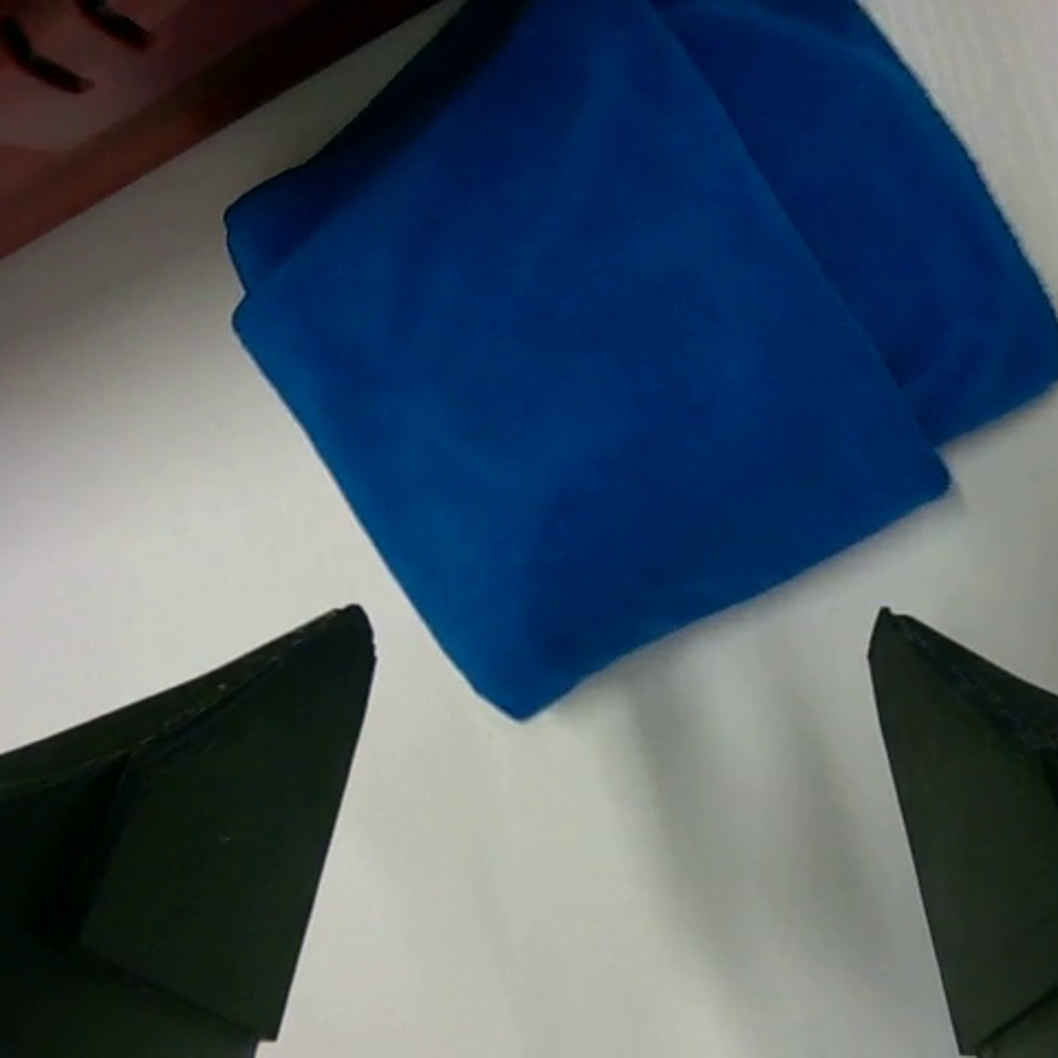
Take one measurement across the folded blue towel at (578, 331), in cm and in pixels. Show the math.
Real size ≈ 17.3 cm
Opposite edges: (340, 488), (929, 101)
Apparent size = √((929 - 340)² + (488 - 101)²) = 705 px
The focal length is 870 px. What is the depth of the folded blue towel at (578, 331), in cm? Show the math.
Depth = focal length × real size / apparent size = 870 × 17.3 / 705 = 21.3 cm
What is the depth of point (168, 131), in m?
0.221
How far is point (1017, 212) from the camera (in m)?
0.204
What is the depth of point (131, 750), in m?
0.088
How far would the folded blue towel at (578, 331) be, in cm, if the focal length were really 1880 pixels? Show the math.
Depth = focal length × real size / apparent size = 1880 × 17.3 / 705 = 46.1 cm
